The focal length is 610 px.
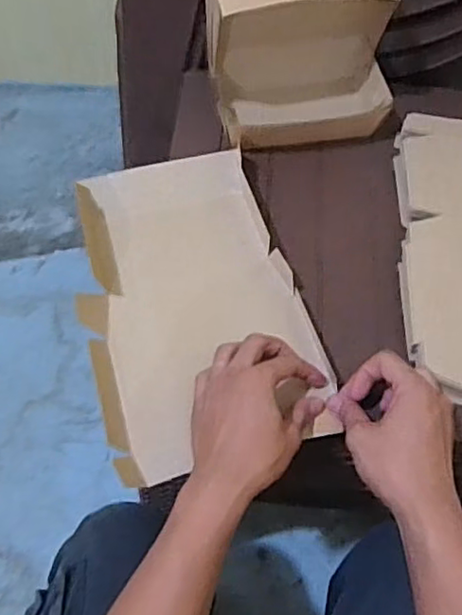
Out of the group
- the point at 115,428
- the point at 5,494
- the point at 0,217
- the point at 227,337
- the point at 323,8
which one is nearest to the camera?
the point at 115,428

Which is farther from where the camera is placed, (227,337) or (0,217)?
(0,217)

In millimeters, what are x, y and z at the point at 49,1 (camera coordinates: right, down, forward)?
(-425, -717, 1433)

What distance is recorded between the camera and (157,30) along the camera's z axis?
0.76 m

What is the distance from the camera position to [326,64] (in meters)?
0.73

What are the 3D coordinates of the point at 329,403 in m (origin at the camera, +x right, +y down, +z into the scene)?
(0.085, 0.083, 0.531)

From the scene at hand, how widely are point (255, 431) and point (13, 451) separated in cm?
79.8

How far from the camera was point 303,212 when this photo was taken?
64.1cm

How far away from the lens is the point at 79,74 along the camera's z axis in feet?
5.20

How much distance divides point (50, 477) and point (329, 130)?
781 millimetres

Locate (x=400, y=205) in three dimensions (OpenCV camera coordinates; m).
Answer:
(0.179, -0.107, 0.648)

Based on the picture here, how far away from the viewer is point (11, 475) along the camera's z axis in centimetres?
108.7

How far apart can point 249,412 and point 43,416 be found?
79.5 centimetres

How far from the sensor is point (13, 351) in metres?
1.22

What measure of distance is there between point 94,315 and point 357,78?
437mm

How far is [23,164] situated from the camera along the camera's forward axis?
1.45 meters

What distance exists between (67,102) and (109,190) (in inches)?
42.00

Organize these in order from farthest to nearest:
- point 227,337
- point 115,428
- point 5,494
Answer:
point 5,494
point 227,337
point 115,428

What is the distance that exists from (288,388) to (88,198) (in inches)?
11.03

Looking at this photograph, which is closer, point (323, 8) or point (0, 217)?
point (323, 8)

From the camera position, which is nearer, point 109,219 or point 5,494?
point 109,219

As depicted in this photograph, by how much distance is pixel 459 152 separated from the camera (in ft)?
2.13

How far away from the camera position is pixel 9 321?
1.25 metres
